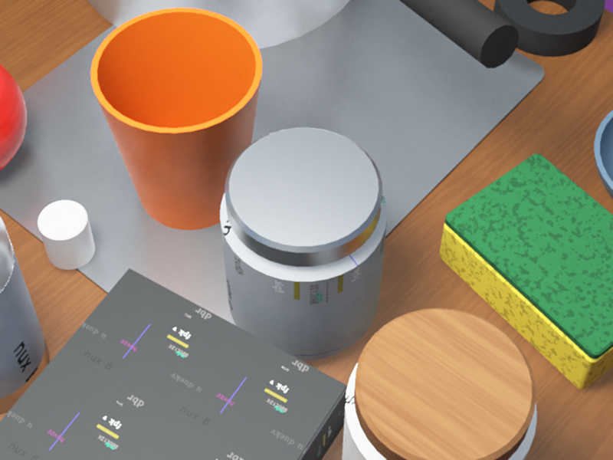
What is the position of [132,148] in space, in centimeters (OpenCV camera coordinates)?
(-8.5, -4.0, 56.9)

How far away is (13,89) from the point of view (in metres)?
0.624

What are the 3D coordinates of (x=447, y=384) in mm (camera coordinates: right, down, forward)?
(57, 62, 470)

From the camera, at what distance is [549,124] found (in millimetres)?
678

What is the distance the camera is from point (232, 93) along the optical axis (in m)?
0.617

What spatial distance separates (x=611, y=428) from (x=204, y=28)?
11.16 inches

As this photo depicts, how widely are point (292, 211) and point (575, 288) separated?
0.150 meters

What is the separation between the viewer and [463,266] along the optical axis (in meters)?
0.604

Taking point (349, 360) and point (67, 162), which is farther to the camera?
point (67, 162)

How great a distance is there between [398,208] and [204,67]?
0.424 ft

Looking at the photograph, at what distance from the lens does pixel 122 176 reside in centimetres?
65.1

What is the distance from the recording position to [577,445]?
1.836ft

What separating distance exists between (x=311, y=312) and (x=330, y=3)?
248 mm

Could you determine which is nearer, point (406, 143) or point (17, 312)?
point (17, 312)

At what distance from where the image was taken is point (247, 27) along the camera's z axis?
2.267 ft

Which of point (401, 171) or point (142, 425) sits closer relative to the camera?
point (142, 425)

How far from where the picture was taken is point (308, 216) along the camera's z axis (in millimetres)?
515

